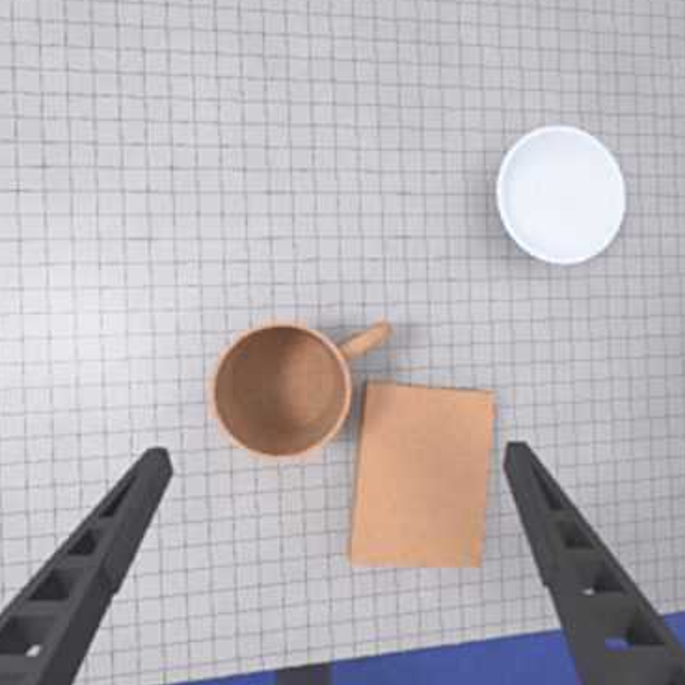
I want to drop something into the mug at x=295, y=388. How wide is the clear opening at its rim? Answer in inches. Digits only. 2.8
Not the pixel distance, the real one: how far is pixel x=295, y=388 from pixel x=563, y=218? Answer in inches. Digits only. 9.2
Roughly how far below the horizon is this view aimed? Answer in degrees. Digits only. 84
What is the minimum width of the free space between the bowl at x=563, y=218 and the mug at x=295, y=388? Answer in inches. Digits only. 4.3
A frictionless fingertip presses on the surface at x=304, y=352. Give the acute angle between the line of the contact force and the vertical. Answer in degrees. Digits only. 0
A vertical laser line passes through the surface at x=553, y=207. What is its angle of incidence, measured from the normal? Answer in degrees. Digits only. 0
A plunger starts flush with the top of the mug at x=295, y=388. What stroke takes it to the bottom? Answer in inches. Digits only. 2.6
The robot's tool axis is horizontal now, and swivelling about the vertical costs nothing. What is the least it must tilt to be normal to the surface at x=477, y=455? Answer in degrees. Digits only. 90
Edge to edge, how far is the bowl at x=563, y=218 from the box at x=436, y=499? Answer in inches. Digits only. 3.9
